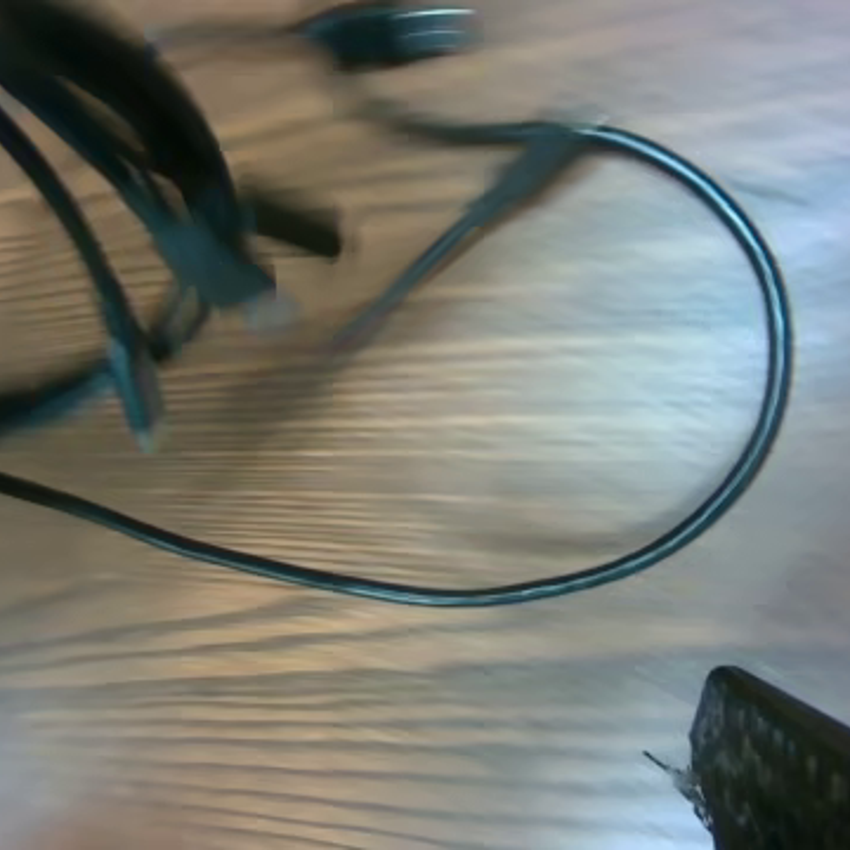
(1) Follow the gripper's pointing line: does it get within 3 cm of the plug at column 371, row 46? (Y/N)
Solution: N.
